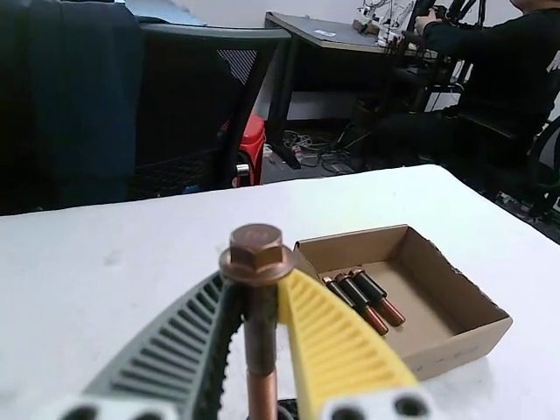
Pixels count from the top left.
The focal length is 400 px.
> depth of the copper bolt at <256, 332>
Answer in cm.
12.1
> Tell which is farther away: the spot at pixel <524, 250> or the spot at pixel <536, 159>.
spot at pixel <536, 159>
> In this picture, how far from the camera is the spot at pixel <387, 84>? Answer in cm.
147.4
> depth from camera for the spot at pixel <144, 284>
Answer in cm.
34.8
> How far from the camera would you say the spot at pixel <276, 222> is? Answer in cm.
45.9
> What is the distance between the camera and the spot at pixel <495, 383>? Answer in cm.
34.2
